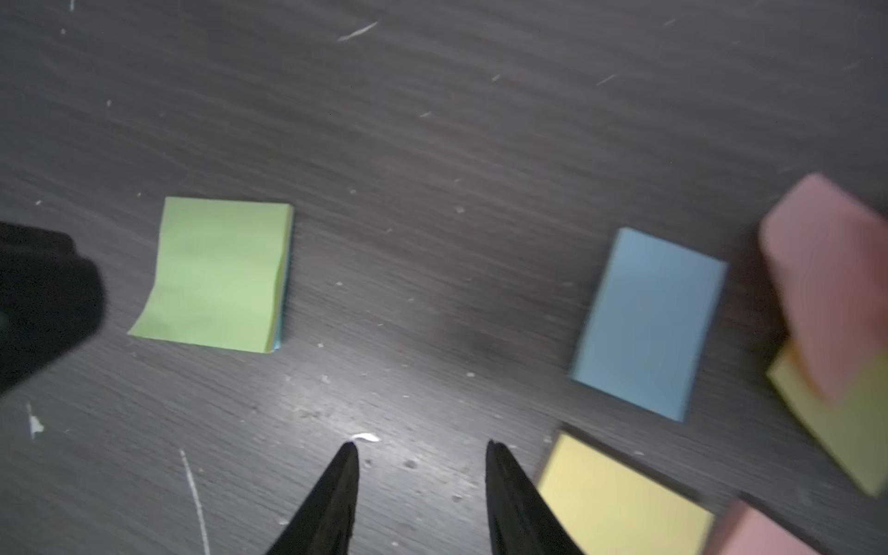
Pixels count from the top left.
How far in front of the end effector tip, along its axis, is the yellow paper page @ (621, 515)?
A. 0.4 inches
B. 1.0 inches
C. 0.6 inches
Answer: B. 1.0 inches
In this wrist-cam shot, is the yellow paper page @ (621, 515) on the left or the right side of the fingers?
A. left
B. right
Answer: B. right
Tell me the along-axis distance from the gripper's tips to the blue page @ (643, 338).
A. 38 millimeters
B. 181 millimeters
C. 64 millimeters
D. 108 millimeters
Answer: C. 64 millimeters
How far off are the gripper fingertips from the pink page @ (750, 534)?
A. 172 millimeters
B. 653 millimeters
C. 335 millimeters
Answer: A. 172 millimeters
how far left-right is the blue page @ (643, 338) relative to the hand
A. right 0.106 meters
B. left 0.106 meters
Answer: A. right 0.106 meters
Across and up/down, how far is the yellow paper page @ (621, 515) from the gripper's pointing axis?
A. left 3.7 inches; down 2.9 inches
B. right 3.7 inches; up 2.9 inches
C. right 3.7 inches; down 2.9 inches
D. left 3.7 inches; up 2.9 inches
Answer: C. right 3.7 inches; down 2.9 inches
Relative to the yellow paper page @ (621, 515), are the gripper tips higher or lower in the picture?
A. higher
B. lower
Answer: A. higher
